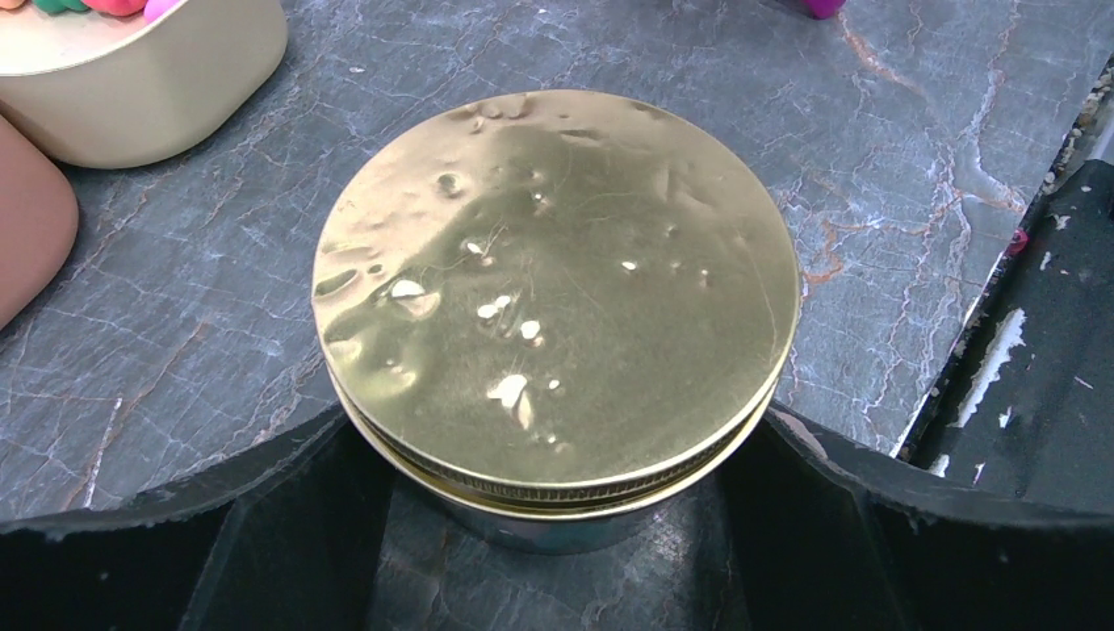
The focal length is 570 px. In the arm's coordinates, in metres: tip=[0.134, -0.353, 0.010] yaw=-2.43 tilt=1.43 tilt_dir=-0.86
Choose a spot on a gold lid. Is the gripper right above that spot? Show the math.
Gold lid: pixel (558, 289)
Going straight down, the gripper lands at: (558, 388)
Offset right in the picture ≈ 0.001 m
Offset up in the picture ≈ -0.011 m, after correcting for the viewing angle (in raw pixels, the point is above the landing spot)
Picture right, in the arm's axes = (cos(yaw), sin(yaw)) = (cos(-2.43), sin(-2.43)) = (-0.757, -0.653)
Picture up, in the arm's axes = (-sin(yaw), cos(yaw)) = (0.653, -0.757)
Move = offset right × picture right + offset up × picture up = 0.001 × (-0.757, -0.653) + (-0.011) × (0.653, -0.757) = (-0.008, 0.008) m
New position = tip + move = (0.134, -0.353) + (-0.008, 0.008) = (0.126, -0.345) m
Distance to move = √((-0.008)² + 0.008²) = 0.011 m
Lined up (within 0.02 m)? 0.011 < 0.02, so yes
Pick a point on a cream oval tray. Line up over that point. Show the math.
Cream oval tray: pixel (121, 88)
Going straight down, the gripper lands at: (558, 388)
Offset right in the picture ≈ -0.127 m
Offset up in the picture ≈ 0.083 m
Picture right, in the arm's axes = (cos(yaw), sin(yaw)) = (cos(-2.43), sin(-2.43)) = (-0.757, -0.653)
Picture up, in the arm's axes = (-sin(yaw), cos(yaw)) = (0.653, -0.757)
Move = offset right × picture right + offset up × picture up = -0.127 × (-0.757, -0.653) + 0.083 × (0.653, -0.757) = (0.150, 0.020) m
New position = tip + move = (0.134, -0.353) + (0.150, 0.020) = (0.284, -0.333) m
Distance to move = √(0.150² + 0.020²) = 0.151 m
Lined up before moving (within 0.02 m)? 0.151 ≥ 0.02, so no
